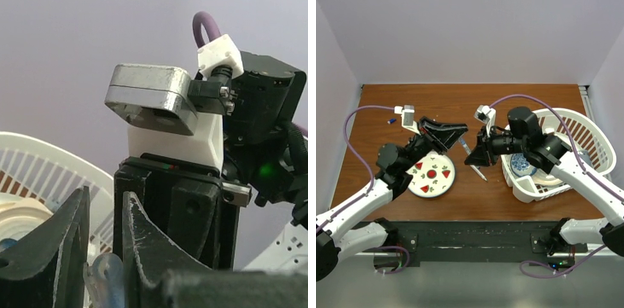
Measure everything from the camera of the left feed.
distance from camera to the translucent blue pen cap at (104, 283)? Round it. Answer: 11 centimetres
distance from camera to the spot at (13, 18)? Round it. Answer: 76 centimetres
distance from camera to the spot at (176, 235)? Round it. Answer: 18 centimetres
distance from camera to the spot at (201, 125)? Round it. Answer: 18 centimetres
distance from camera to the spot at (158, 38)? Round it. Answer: 72 centimetres
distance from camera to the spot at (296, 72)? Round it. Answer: 25 centimetres
